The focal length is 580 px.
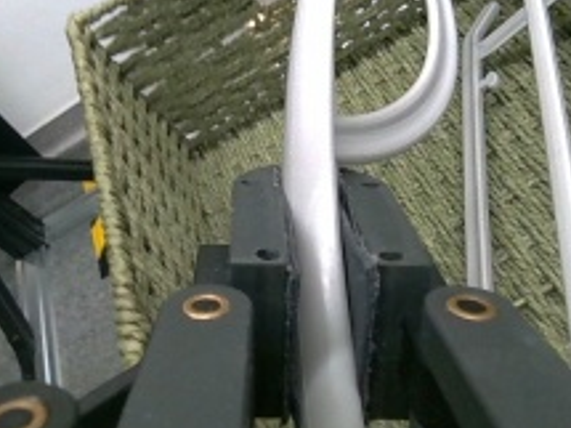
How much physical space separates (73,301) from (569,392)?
1.21 metres

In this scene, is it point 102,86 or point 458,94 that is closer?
point 102,86

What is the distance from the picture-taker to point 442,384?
69 millimetres

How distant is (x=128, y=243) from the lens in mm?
193

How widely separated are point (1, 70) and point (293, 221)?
1.31m

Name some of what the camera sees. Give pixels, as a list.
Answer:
- grey hanger (320, 198)

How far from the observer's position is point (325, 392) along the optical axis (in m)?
0.08

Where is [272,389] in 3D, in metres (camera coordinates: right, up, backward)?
(-0.002, -0.025, -0.083)

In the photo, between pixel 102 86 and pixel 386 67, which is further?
pixel 386 67

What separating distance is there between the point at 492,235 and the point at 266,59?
15.8cm

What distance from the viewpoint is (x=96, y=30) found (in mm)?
285

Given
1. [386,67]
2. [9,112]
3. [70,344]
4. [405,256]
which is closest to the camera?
[405,256]

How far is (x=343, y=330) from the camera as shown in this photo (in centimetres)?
8.8

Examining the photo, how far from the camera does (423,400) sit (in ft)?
0.25

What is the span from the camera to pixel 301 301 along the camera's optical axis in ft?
0.30

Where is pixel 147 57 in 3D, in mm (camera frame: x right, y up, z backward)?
(-76, 86, -307)

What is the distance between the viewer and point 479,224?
263 mm
